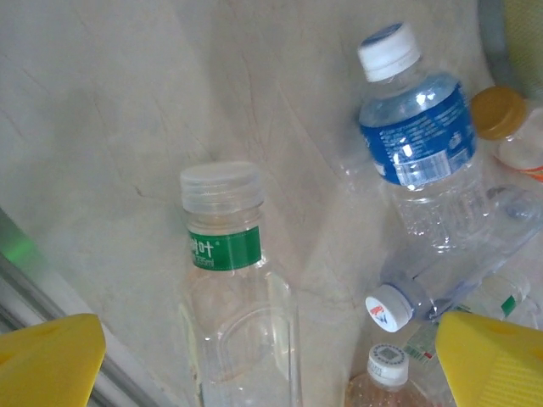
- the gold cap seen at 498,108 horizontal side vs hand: Right.
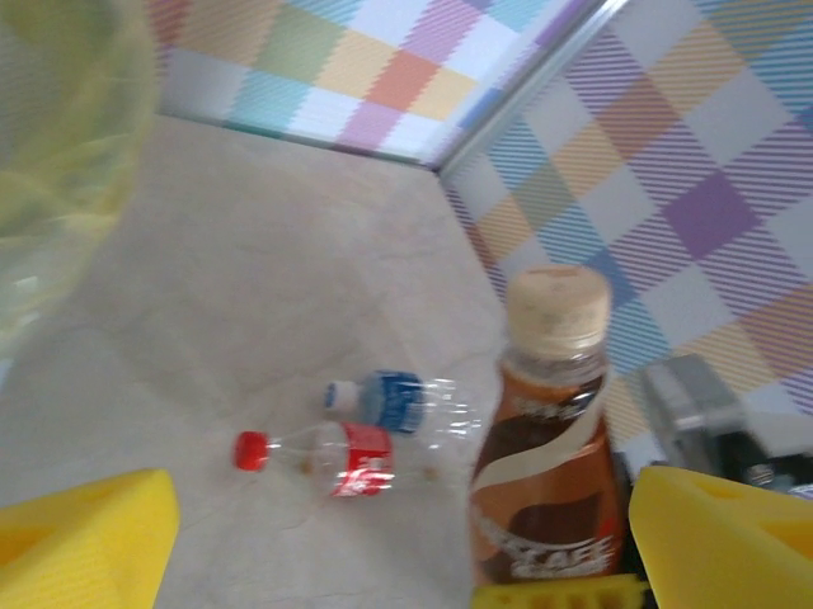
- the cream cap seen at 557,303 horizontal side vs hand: Right.
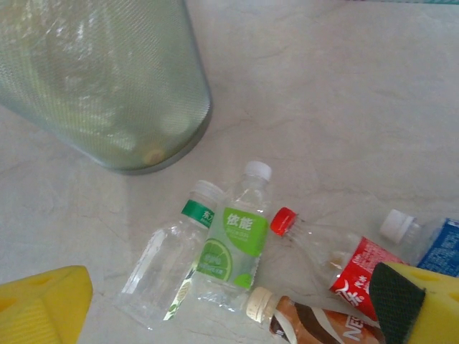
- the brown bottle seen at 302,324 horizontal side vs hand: Right.
